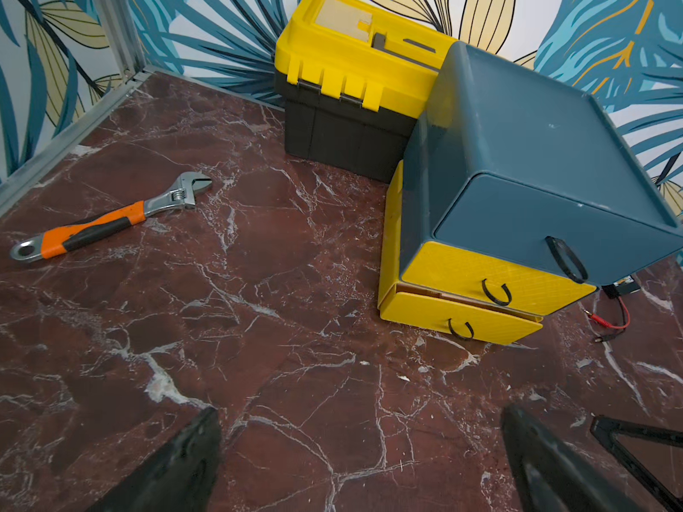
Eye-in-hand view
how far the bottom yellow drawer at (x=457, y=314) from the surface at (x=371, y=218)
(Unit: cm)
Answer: 19.4 centimetres.
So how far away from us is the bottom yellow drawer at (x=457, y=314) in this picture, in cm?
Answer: 32.5 centimetres.
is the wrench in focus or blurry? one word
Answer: focus
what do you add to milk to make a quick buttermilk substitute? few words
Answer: lemon juice or vinegar
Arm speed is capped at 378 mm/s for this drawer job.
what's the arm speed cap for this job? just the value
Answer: 378 mm/s
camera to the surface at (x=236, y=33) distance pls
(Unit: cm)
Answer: 49.6 centimetres.
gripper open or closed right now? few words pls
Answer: open, fingers apart
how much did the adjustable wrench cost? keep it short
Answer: can't tell from a photo
